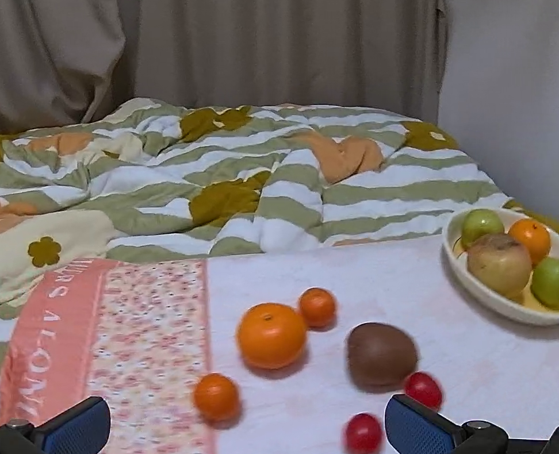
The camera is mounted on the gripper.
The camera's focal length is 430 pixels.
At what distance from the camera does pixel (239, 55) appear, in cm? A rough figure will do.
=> ~143 centimeters
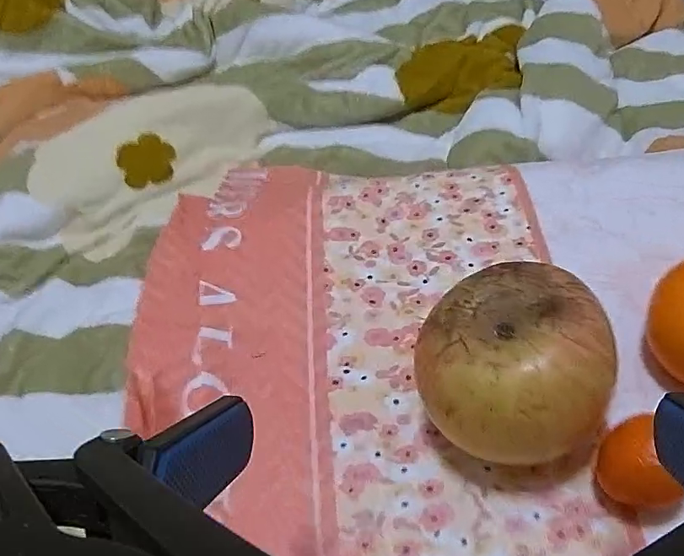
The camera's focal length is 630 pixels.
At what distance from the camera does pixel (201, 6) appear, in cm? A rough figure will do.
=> ~85 centimeters
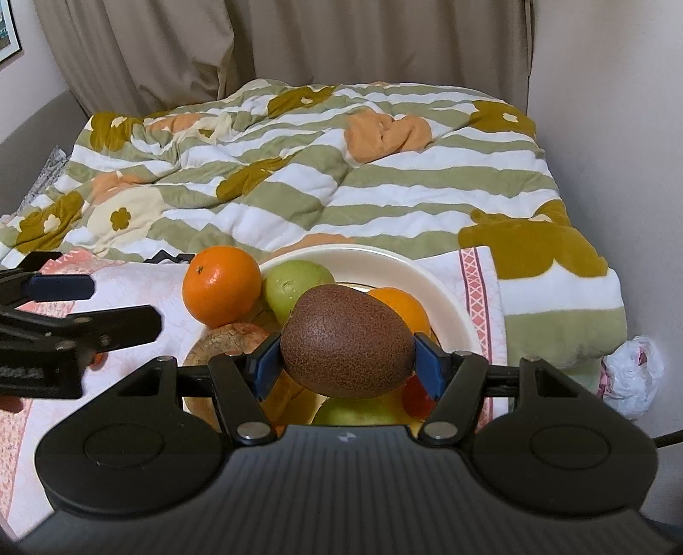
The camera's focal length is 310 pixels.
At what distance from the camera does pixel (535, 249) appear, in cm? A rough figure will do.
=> ~37 centimeters
